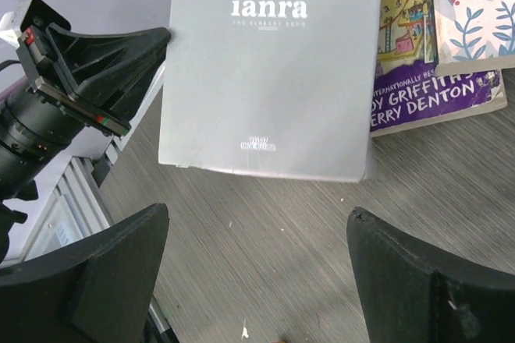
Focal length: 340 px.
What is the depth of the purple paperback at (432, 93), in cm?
27.3
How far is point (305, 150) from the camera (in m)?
0.242
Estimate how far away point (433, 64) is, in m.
0.246
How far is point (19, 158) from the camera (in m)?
0.268
